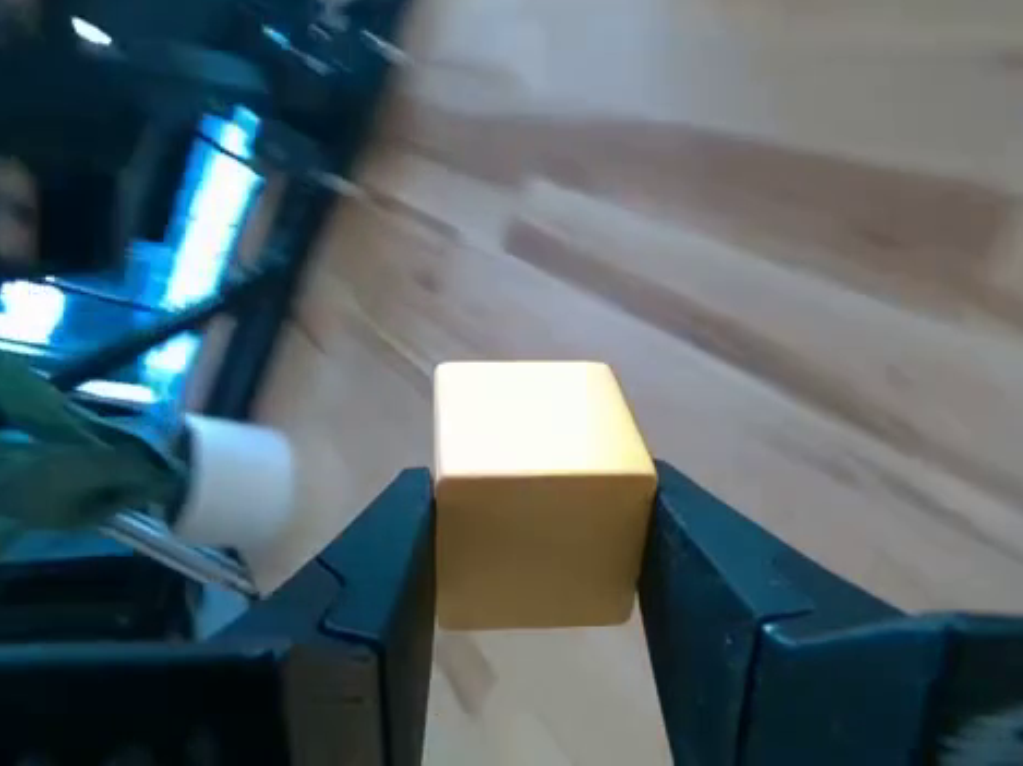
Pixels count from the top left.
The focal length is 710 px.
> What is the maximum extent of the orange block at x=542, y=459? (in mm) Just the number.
40
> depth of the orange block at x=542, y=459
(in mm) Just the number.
94
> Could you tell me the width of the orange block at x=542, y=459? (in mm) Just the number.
29
